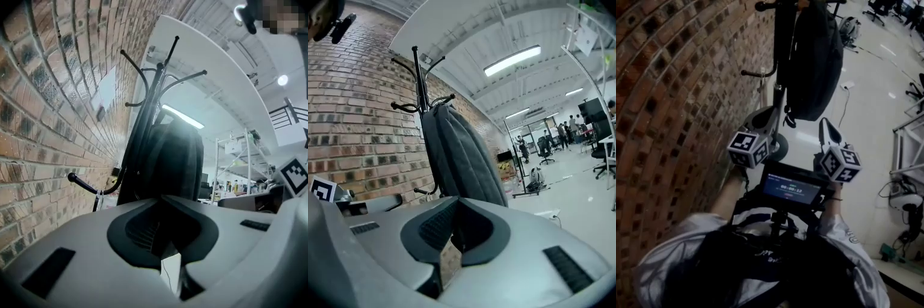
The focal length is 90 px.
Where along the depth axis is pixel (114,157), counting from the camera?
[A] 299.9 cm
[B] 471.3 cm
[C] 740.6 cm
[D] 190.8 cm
D
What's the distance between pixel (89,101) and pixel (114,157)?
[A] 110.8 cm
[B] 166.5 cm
B
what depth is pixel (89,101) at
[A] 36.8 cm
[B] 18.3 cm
A
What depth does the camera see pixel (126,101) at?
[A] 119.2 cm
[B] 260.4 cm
A
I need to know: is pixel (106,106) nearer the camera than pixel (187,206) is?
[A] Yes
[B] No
B
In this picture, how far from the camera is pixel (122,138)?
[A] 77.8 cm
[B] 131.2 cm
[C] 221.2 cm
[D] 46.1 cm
C
